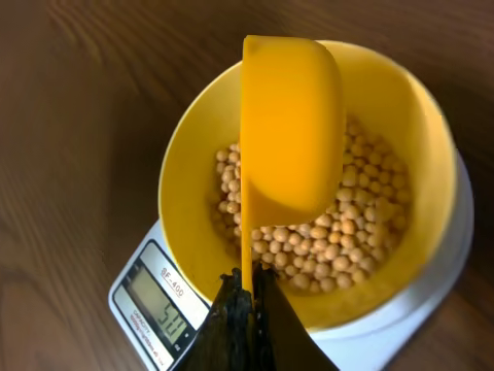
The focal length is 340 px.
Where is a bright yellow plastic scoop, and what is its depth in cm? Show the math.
Location: (292, 107)
Edges: (241, 164), (341, 164)
Size in the image = 341 - 241 = 100 px
Real size ≈ 3.0 cm
Distance from the camera = focal length * real size / size in the image = 340 * 3.0 / 100 = 10.2 cm
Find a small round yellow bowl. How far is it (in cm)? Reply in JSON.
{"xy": [389, 99], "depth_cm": 13.2}
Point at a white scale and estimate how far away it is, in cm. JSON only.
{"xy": [160, 310], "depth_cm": 21.3}
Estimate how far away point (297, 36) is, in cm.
25.3
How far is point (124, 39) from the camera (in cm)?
34.0
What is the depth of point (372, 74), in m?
0.133
